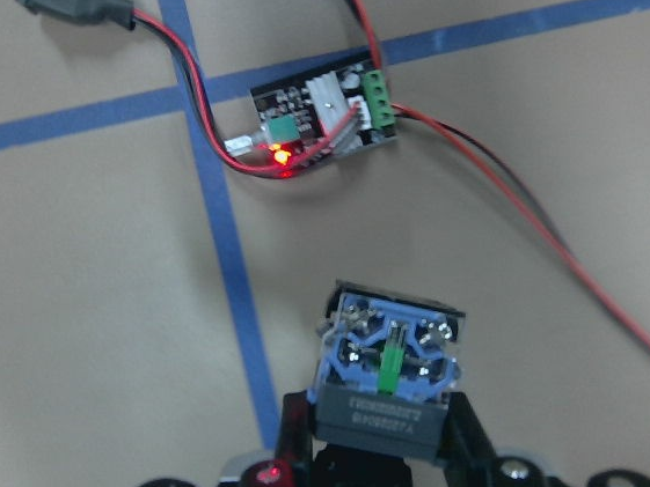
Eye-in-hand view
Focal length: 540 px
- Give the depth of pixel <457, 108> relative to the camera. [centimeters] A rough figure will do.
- 22 centimetres
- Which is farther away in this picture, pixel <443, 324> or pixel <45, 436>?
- pixel <45, 436>
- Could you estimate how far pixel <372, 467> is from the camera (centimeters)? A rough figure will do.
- 14 centimetres
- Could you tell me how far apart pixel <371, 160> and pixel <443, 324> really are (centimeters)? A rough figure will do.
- 9 centimetres
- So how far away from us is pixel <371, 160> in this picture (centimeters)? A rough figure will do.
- 22 centimetres
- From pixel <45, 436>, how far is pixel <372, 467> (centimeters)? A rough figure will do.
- 15 centimetres
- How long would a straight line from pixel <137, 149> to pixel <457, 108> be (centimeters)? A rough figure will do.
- 13 centimetres
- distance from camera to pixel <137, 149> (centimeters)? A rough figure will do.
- 21 centimetres
